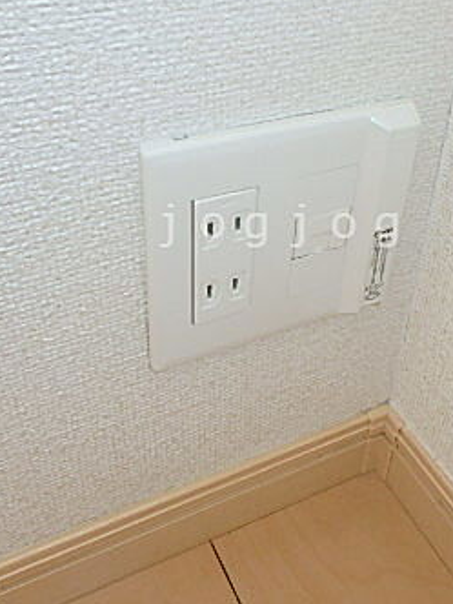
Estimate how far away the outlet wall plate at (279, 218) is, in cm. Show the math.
Edge pixels: (139, 178), (412, 178)
Actual size ≈ 12.8 cm
Apparent size = 412 - 139 = 273 px
Focal length ≈ 710 px
Depth = focal length × actual size / apparent size = 710 × 12.8 / 273 = 33.3 cm
